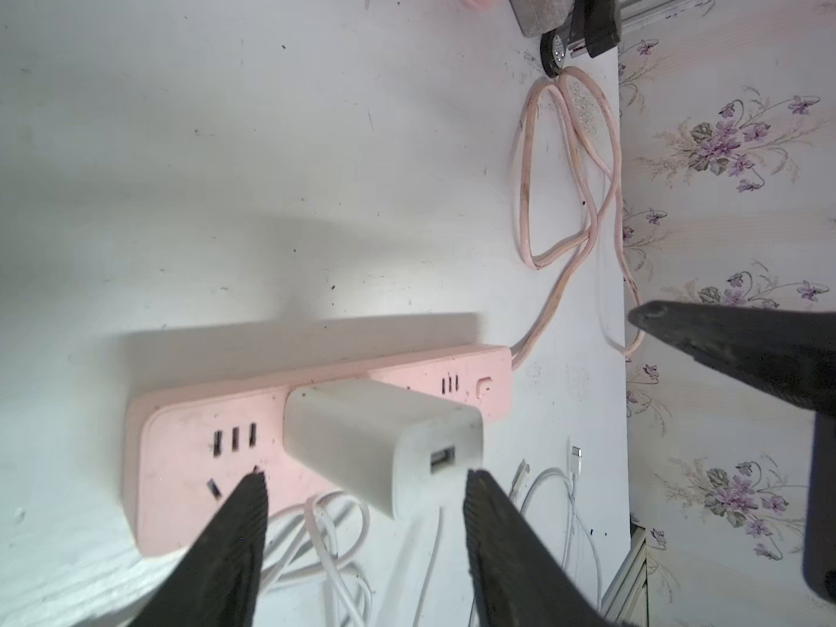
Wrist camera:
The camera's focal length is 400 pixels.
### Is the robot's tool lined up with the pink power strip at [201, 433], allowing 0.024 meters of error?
no

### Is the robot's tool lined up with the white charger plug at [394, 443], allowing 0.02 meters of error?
yes

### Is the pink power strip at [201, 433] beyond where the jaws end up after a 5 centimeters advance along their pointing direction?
no

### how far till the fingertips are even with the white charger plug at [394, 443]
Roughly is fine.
approximately 2 centimeters

